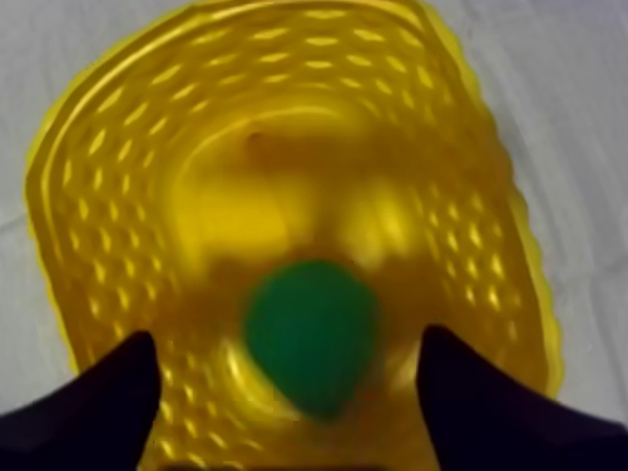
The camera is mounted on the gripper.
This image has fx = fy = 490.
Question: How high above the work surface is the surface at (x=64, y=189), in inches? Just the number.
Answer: 3.5

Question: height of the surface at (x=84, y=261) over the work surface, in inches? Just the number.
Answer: 3.2

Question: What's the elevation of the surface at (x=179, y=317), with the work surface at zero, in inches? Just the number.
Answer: 0.8

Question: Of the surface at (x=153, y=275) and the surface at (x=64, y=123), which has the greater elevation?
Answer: surface at (x=64, y=123)

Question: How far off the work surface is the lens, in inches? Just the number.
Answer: 10.6

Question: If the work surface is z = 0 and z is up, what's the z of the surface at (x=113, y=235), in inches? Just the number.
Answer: 2.3

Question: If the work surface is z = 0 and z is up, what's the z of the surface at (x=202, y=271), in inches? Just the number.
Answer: 0.0

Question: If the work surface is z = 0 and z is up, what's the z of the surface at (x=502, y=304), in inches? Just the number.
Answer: 2.8

